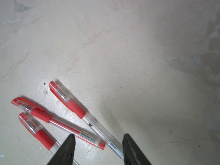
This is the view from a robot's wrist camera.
Right or left: which way to slide the gripper toward the red pen at pixel (x=76, y=108)?
left
Forward distance along the tool axis, fingertips to the red pen at pixel (x=76, y=108), in cm? Round it.
5cm
